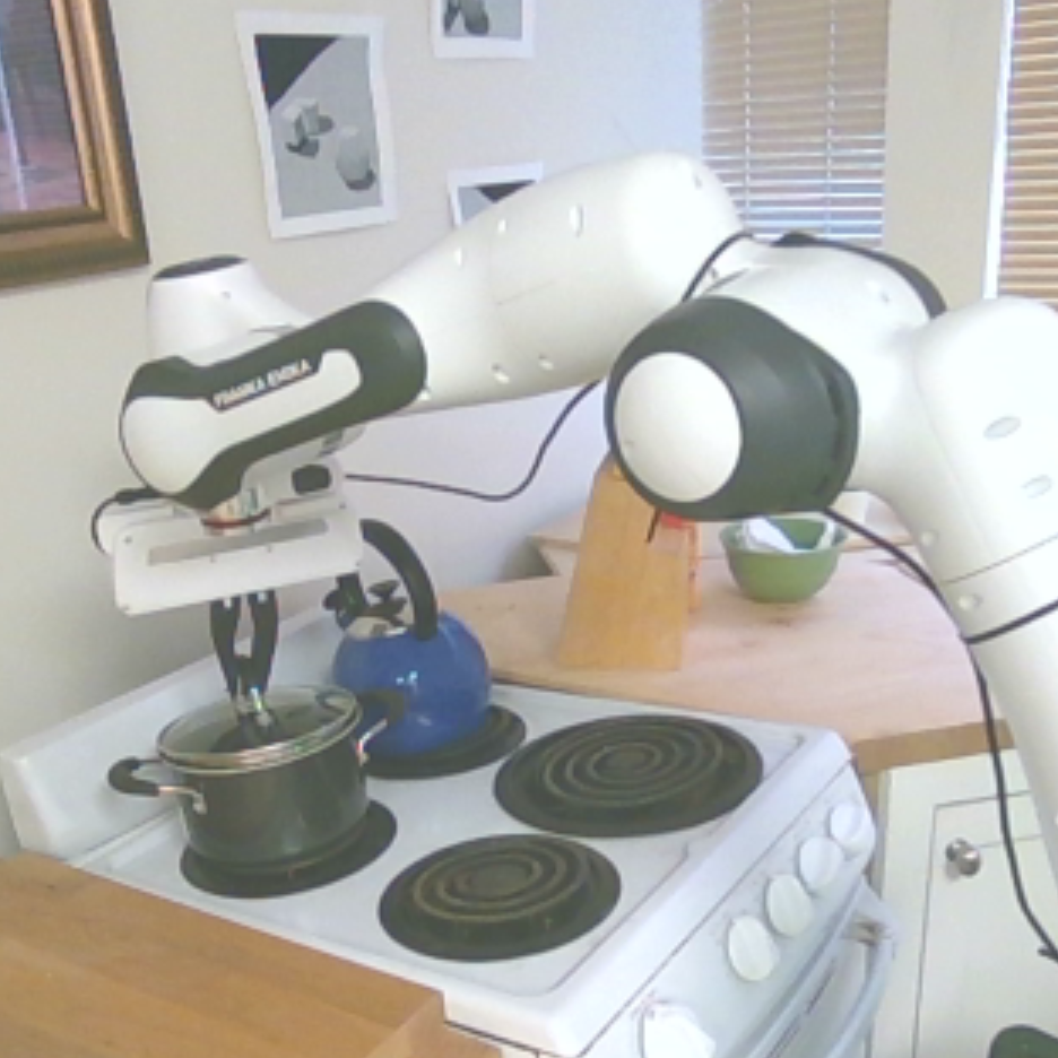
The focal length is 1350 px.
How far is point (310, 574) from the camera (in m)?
1.082
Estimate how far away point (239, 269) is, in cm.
93.7
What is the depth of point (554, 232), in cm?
68.9
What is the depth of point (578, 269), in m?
0.683
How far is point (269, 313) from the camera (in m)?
0.919
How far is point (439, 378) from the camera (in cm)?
75.5
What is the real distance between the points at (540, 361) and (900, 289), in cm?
18.7
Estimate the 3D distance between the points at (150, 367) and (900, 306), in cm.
45.5
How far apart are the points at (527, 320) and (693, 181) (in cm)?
10.8
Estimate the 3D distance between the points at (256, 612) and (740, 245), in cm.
53.6
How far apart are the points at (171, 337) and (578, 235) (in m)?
0.367
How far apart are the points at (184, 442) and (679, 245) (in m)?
0.338
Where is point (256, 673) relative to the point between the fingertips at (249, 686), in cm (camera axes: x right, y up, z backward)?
0.9, 1.1, 1.7
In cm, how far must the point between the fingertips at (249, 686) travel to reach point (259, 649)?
4.2
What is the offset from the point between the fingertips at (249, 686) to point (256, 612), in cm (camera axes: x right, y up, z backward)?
1.3, 5.9, 4.5
